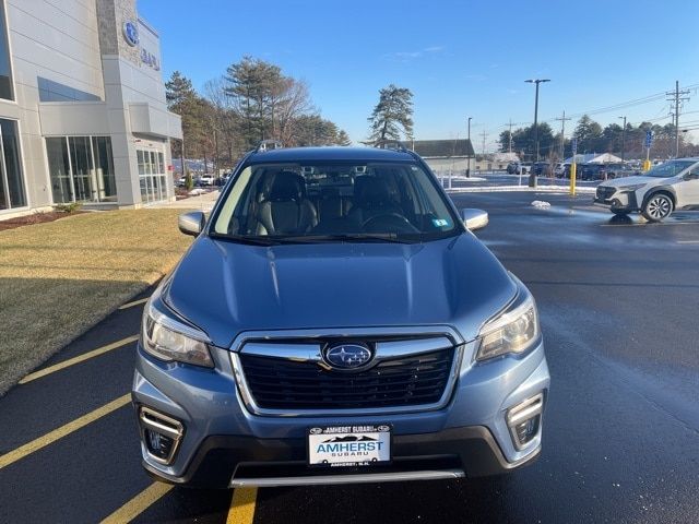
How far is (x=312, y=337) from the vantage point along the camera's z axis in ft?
7.49

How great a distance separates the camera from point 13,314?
246 inches

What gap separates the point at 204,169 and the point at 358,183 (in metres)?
67.7

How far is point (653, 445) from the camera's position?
131 inches

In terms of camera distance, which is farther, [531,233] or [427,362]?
[531,233]

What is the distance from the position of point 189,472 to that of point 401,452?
902 mm

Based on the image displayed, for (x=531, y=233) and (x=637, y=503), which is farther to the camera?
(x=531, y=233)

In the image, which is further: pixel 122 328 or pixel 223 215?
pixel 122 328

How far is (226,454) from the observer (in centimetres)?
224

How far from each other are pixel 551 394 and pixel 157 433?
2890 mm

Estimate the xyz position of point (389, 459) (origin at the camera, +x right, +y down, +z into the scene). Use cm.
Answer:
(16, 81, 225)

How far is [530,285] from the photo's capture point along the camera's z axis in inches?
304

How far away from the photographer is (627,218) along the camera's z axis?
53.3 feet

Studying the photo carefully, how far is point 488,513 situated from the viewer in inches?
107

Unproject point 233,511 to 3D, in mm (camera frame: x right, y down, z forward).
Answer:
(-584, 1253, 2740)

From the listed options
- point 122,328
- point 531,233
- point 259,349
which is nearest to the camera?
point 259,349

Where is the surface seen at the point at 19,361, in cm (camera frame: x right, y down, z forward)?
(-290, 88, 479)

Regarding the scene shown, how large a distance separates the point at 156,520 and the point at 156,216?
56.8 ft

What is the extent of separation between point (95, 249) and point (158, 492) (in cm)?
940

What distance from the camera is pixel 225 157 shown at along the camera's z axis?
65.3m

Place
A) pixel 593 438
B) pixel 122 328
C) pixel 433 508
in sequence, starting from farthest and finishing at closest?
1. pixel 122 328
2. pixel 593 438
3. pixel 433 508

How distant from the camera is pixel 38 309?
6445 millimetres

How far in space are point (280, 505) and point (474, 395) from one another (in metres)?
1.22
